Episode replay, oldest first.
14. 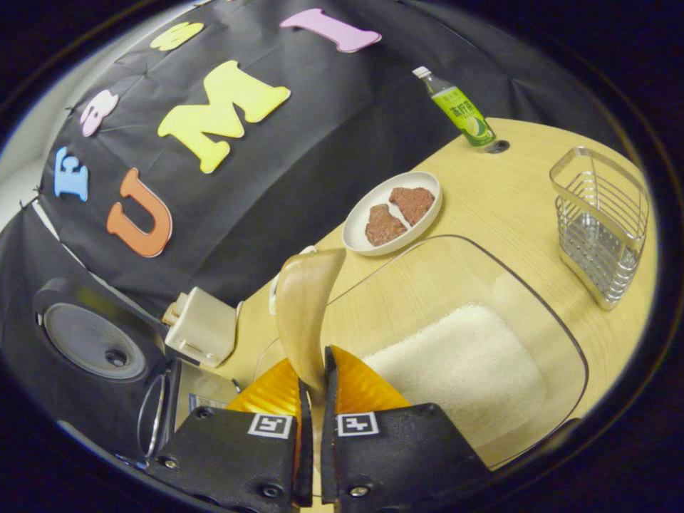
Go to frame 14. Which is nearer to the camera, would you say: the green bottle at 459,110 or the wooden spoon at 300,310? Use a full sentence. From the camera's viewpoint, the closer of the green bottle at 459,110 and the wooden spoon at 300,310 is the wooden spoon.
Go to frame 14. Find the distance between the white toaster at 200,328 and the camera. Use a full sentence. The estimated depth of the white toaster at 200,328 from the camera is 42.4 cm.
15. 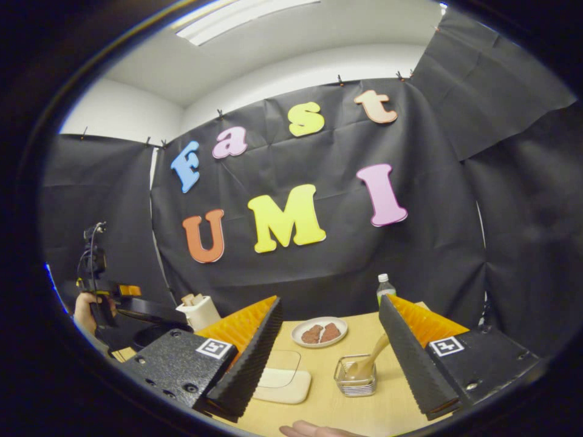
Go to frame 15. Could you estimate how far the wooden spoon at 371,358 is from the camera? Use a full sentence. From where the picture was taken, the wooden spoon at 371,358 is about 25.6 cm away.
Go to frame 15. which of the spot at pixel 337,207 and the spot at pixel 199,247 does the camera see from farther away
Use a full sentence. From the camera's viewpoint, the farther of the spot at pixel 337,207 and the spot at pixel 199,247 is the spot at pixel 199,247.
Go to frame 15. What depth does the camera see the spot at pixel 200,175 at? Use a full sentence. The camera sees the spot at pixel 200,175 at a depth of 108.3 cm.
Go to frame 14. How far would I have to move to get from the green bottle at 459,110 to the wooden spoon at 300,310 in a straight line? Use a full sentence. distance from the green bottle at 459,110 to the wooden spoon at 300,310 is roughly 41.4 cm
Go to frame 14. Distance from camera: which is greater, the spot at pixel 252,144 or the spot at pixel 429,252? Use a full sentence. Comparing the spot at pixel 429,252 and the spot at pixel 252,144, the more distant object is the spot at pixel 252,144.
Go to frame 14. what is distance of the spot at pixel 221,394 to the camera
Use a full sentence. The distance from the camera to the spot at pixel 221,394 is 21.0 cm.
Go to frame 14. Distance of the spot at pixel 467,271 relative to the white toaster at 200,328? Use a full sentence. The distance from the white toaster at 200,328 to the spot at pixel 467,271 is 52.6 cm.
